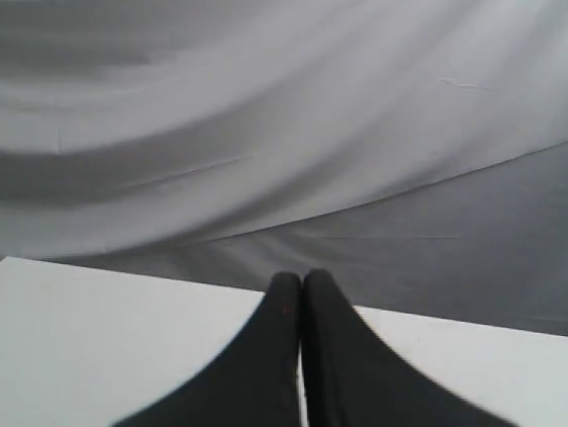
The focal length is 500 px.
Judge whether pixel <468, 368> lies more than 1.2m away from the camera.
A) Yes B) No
B
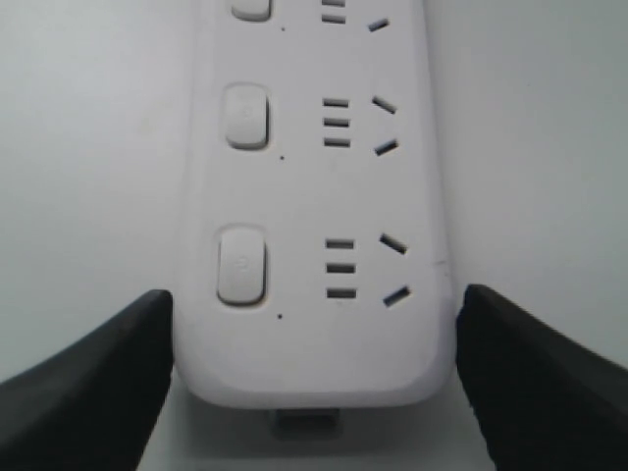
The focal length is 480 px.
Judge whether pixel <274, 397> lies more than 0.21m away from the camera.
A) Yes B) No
B
